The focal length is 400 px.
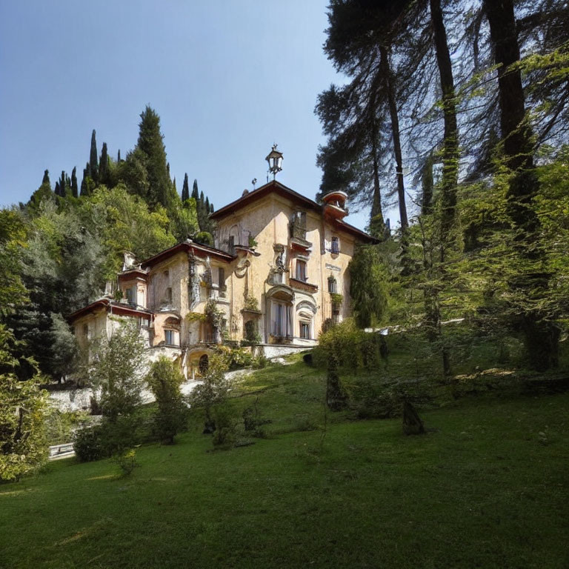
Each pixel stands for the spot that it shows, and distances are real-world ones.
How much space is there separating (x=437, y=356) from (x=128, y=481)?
9968 mm

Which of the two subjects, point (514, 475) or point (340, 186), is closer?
point (514, 475)

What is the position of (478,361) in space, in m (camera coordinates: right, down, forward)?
(6.33, 2.53, 13.05)

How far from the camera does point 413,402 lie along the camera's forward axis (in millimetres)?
10031

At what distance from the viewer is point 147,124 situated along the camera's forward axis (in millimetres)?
48562

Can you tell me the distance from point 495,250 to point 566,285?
4.63 ft

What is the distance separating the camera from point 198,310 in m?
25.0

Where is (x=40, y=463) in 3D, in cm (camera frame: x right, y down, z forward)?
(-592, 434, 968)

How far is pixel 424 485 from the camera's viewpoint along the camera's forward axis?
554cm

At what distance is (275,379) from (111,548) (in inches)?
545

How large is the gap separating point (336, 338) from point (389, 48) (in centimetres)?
1706

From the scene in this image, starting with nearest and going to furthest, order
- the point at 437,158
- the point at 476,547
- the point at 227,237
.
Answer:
the point at 476,547
the point at 437,158
the point at 227,237

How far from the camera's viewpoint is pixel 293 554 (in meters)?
4.15

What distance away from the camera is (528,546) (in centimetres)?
384

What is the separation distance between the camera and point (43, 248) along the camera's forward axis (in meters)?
26.3

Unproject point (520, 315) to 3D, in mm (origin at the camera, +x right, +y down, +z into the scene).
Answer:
(5528, 738, 9352)

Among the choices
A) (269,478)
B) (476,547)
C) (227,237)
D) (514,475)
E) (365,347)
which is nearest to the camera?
(476,547)

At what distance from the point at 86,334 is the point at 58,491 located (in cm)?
1855

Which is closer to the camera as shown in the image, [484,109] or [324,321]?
[484,109]

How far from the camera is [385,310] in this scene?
2655cm

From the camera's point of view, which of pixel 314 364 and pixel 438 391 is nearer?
pixel 438 391

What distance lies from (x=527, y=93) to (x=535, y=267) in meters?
3.69

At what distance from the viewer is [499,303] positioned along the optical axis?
9.38m
